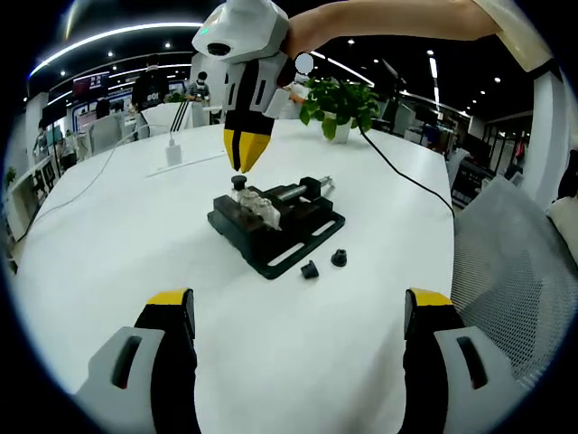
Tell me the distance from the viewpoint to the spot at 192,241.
around 20.9 cm
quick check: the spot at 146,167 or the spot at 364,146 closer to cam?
the spot at 146,167
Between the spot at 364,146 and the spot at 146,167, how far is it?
around 86.6 cm
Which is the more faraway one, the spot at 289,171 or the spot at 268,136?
the spot at 289,171
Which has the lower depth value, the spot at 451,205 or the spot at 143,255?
the spot at 143,255
